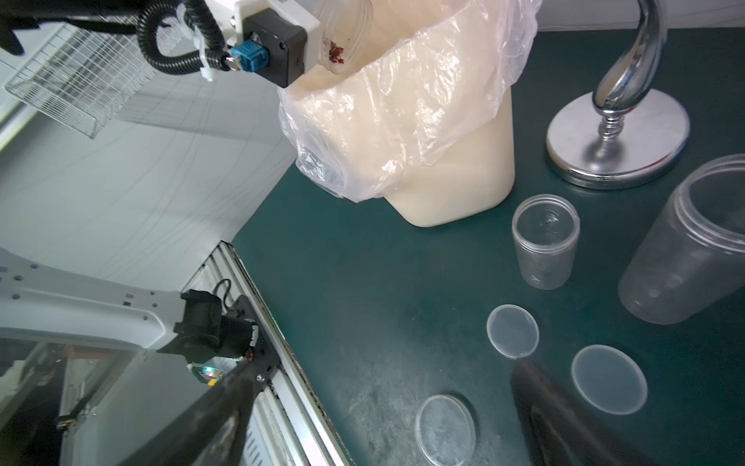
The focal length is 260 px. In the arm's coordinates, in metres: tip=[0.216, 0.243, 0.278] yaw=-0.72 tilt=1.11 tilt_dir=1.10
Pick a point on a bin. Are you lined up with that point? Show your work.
Bin: pixel (464, 190)
Spot straight below the gripper: (490, 403)
Error right in the picture ≈ 0.025 m, after correcting for the viewing angle (in raw pixels, the point is left of the landing spot)
Error up in the picture ≈ 0.215 m
Picture right, in the arm's axes = (cos(yaw), sin(yaw)) = (cos(-0.72), sin(-0.72)) = (0.752, -0.659)
Picture up, in the arm's axes = (-sin(yaw), cos(yaw)) = (0.659, 0.752)
Move = error right × picture right + error up × picture up = 0.025 × (0.752, -0.659) + 0.215 × (0.659, 0.752) = (0.160, 0.145) m
Goal = tip + move = (0.216, 0.243) + (0.160, 0.145) = (0.376, 0.388) m
Distance to move = √(0.160² + 0.145²) = 0.216 m
Lined up (within 0.02 m)? 0.216 ≥ 0.02, so no
